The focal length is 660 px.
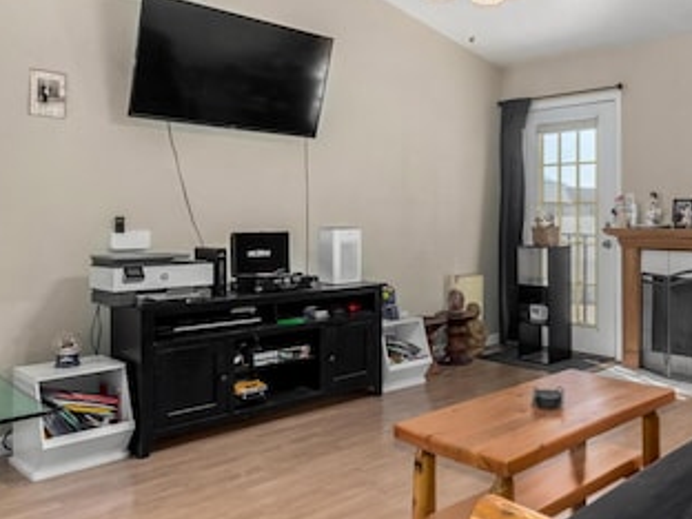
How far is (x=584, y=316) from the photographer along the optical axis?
5.03 metres

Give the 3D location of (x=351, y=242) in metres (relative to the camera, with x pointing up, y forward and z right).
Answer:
(0.11, 4.23, 0.06)

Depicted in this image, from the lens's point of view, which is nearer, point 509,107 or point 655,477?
point 655,477

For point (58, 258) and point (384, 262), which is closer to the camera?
point (58, 258)

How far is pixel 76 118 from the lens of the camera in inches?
147

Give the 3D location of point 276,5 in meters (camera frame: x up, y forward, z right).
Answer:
(1.62, 4.27, -0.42)

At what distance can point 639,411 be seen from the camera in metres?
2.18

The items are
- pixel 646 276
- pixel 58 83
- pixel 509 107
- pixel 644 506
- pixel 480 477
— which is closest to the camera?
pixel 644 506

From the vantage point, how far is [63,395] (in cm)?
350

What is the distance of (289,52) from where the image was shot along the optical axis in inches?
161

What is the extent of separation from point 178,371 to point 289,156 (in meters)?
1.58

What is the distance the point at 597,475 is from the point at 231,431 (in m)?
2.17

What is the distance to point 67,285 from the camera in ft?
12.4

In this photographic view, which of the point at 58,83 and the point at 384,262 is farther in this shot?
the point at 384,262

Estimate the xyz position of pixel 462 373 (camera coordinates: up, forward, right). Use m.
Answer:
(-0.81, 4.68, 0.85)

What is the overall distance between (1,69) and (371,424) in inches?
100

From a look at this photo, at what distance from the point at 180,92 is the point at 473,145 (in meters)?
2.51

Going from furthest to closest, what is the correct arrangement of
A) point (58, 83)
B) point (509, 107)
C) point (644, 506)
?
point (509, 107) → point (58, 83) → point (644, 506)

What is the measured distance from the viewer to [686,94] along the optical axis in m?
4.14

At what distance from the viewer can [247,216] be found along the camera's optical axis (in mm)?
4298

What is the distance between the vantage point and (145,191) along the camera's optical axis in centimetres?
395

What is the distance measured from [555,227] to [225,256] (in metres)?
2.65

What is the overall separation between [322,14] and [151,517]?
3164 mm
